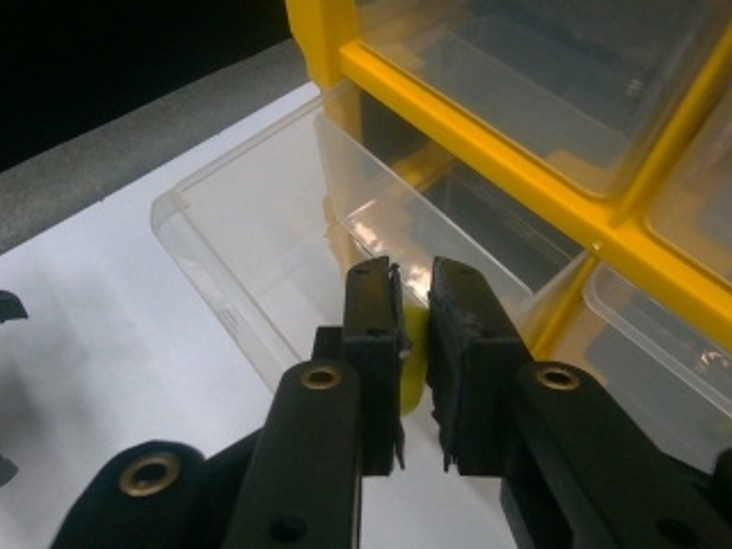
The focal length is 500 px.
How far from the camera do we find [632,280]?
0.144m

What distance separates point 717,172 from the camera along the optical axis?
11.5 centimetres

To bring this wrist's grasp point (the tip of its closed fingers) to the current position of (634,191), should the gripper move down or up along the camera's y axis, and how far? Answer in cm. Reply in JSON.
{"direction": "up", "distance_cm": 2.8}

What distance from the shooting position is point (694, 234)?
12.8cm

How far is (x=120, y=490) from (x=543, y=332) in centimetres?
17.9

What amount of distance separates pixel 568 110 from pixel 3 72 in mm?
1250

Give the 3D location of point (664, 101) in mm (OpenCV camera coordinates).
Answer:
(68, -39, 113)

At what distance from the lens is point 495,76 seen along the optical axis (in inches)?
5.85

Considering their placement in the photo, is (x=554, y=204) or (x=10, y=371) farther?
(x=10, y=371)

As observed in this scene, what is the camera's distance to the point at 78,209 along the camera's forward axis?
115.7 cm

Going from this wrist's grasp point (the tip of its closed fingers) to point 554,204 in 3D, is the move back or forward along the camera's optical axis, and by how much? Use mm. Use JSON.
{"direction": "forward", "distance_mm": 39}

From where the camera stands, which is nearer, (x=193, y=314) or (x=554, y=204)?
(x=554, y=204)

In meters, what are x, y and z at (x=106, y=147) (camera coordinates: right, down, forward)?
(-0.642, -0.314, 1.216)

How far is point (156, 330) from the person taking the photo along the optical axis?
0.373 meters

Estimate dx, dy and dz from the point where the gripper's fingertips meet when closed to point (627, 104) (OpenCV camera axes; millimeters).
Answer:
(56, -48, 8)

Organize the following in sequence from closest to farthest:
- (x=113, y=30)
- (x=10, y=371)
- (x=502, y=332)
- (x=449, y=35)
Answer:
(x=502, y=332) < (x=449, y=35) < (x=10, y=371) < (x=113, y=30)

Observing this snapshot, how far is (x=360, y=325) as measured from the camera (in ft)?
0.266

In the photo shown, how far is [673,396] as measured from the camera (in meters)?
0.171

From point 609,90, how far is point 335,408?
0.352 ft

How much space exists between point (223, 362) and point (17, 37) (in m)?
1.022

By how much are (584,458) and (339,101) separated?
18.2 centimetres

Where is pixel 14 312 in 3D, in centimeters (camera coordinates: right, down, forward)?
(-21.2, 2.3, 29.6)

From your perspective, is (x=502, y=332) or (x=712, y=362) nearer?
(x=502, y=332)

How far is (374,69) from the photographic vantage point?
186 millimetres

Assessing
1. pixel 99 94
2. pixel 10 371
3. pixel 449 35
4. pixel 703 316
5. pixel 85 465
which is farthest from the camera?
pixel 99 94

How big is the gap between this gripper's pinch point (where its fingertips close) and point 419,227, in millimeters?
86

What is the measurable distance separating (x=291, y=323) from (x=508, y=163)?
244mm
